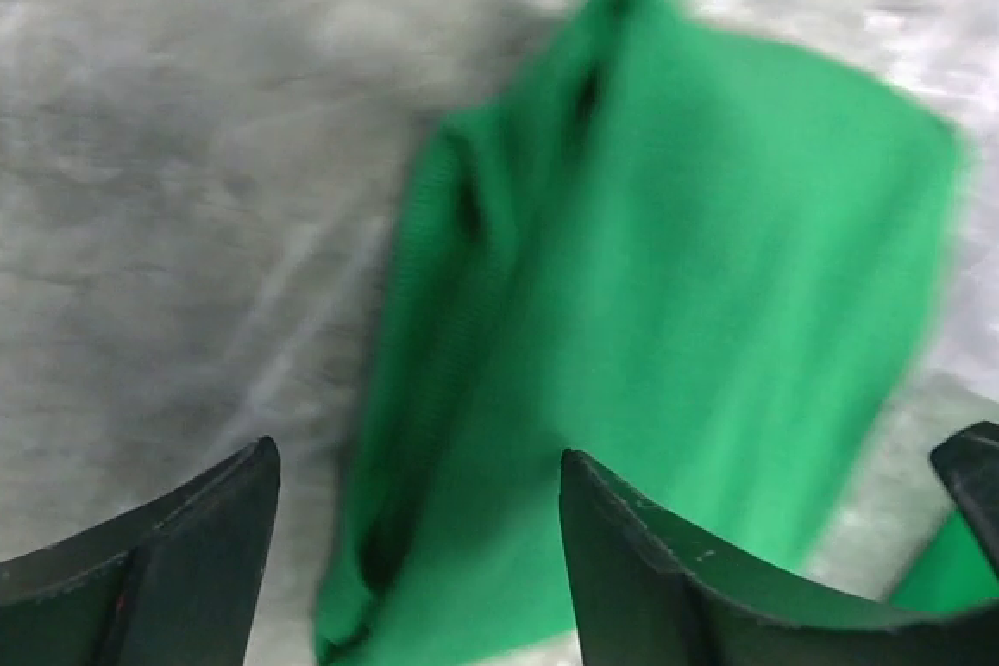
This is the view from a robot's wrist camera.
Operator: What's the approach distance from the fingertips to the cloth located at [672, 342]? Give it in cm. Tell me briefly.
Robot: 2.7 centimeters or so.
Operator: Check whether the cloth lies right of the TCP. Yes or no?
Robot: yes
